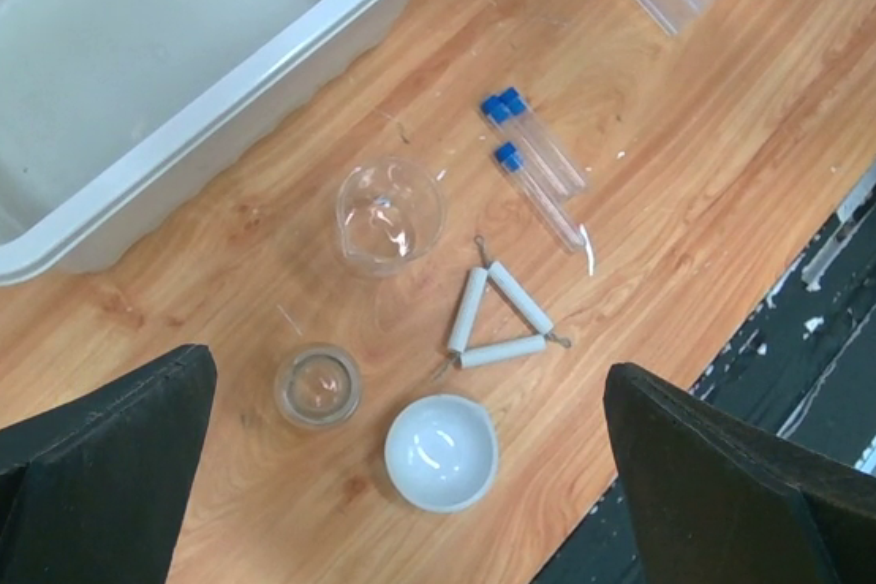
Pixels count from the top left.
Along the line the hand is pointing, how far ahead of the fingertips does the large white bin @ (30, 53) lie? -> 27.6 centimeters.
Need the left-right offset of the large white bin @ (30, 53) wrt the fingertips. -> 22.9 centimeters to the left, approximately.
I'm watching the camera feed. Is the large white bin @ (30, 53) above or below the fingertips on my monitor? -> The large white bin @ (30, 53) appears above the fingertips in the image.
